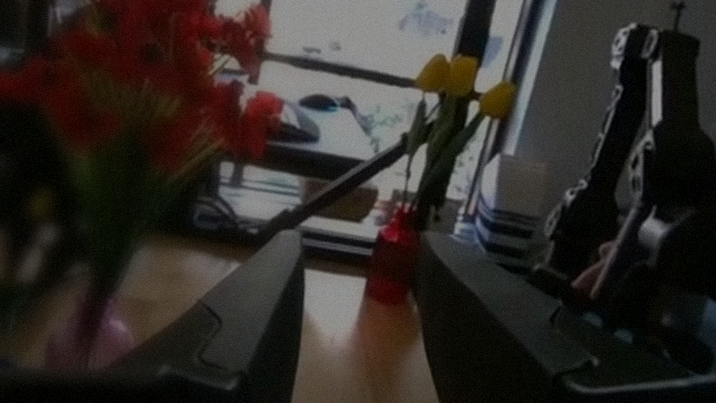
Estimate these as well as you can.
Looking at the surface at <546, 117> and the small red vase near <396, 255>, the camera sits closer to the small red vase near <396, 255>.
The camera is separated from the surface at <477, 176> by 3.5 m.
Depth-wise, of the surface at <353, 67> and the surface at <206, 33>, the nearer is the surface at <206, 33>.
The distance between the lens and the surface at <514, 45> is 3.2 m.
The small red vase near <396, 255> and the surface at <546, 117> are 2.6 m apart.
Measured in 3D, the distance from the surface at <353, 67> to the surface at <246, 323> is 3.1 m.
